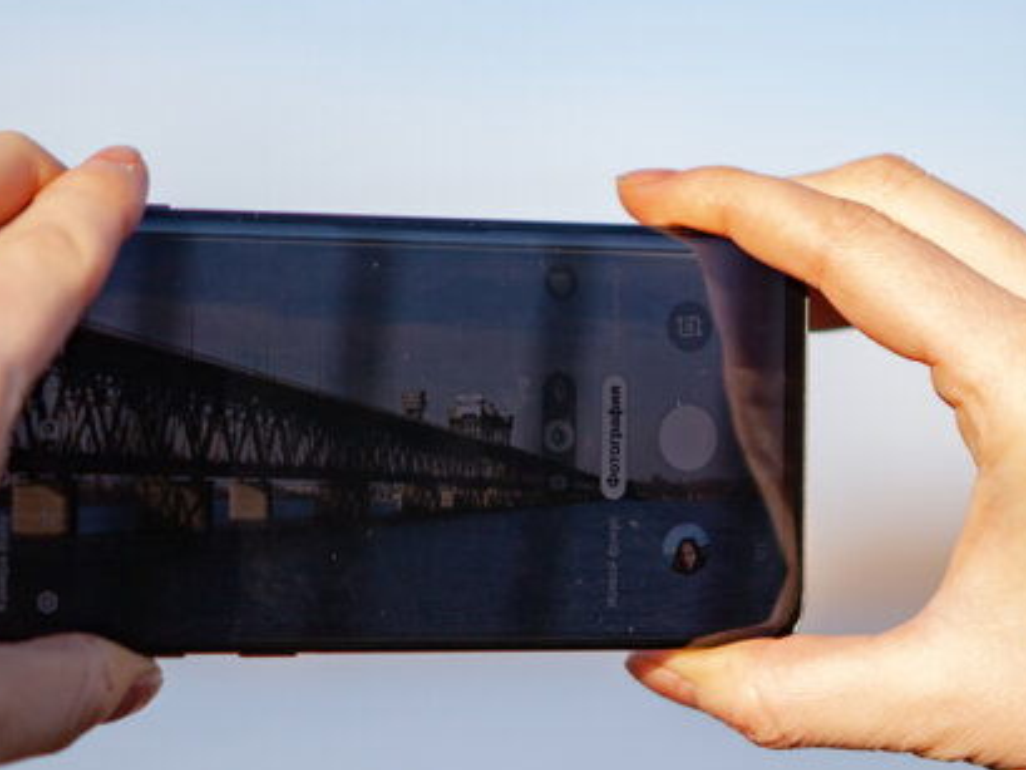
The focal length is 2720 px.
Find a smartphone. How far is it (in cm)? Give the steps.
Pixel: (407, 440)
Edges: (6, 470), (801, 417)
Size in the image = sqrt((801 - 6)^2 + (470 - 417)^2) = 797 px
Physical size: about 16.3 cm
Distance from the camera = focal length * physical size / size in the image = 2720 * 16.3 / 797 = 55.6 cm
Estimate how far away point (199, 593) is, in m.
0.535
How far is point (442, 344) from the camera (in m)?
0.564
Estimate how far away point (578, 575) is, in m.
0.561
